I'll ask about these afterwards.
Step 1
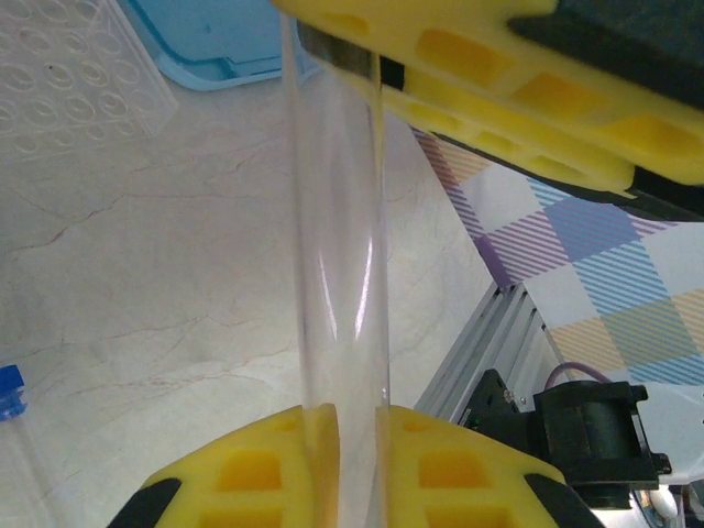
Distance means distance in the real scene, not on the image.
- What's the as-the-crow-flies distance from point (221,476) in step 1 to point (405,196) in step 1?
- around 448 millimeters
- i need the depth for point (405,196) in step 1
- around 492 millimeters
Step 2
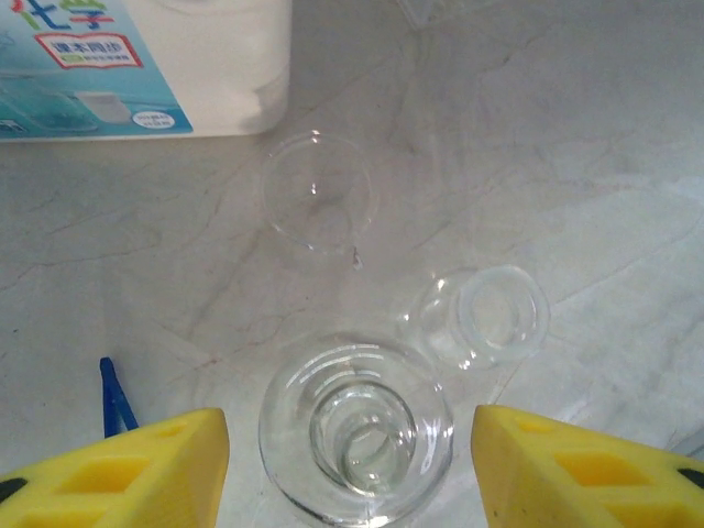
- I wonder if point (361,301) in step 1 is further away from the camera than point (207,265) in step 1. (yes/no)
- no
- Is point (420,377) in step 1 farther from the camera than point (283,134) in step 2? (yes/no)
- yes
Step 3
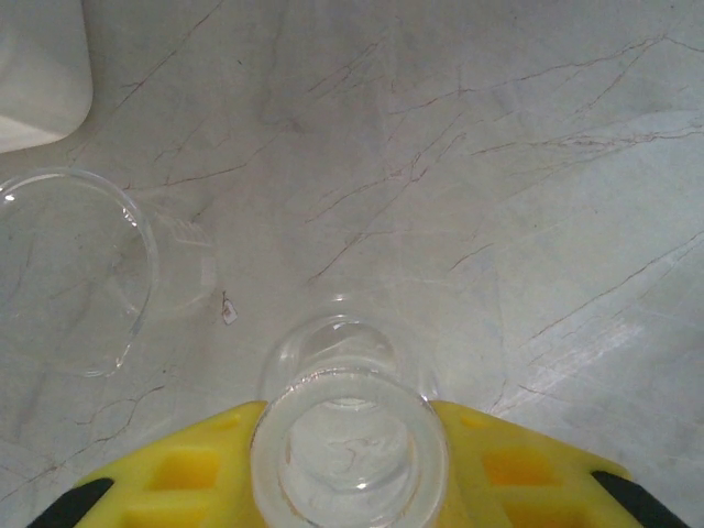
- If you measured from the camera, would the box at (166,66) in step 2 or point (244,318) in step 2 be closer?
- the box at (166,66) in step 2
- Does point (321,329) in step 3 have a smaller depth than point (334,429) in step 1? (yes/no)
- no
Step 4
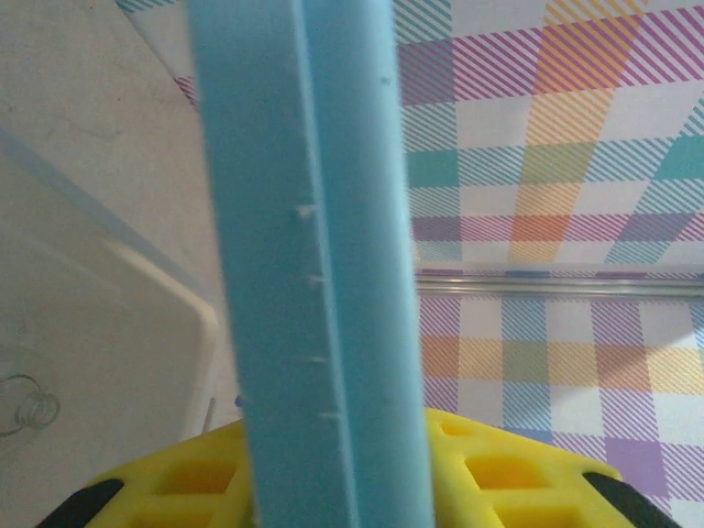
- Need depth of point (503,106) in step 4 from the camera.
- around 521 millimeters
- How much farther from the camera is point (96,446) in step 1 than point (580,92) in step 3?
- 41 millimeters
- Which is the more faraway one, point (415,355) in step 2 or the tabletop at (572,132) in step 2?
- the tabletop at (572,132) in step 2
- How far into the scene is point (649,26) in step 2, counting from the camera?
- around 279 millimeters
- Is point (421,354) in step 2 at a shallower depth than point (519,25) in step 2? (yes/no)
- yes
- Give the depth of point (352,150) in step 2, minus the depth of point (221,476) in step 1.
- 177 millimeters
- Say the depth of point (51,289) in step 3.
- around 161 millimeters
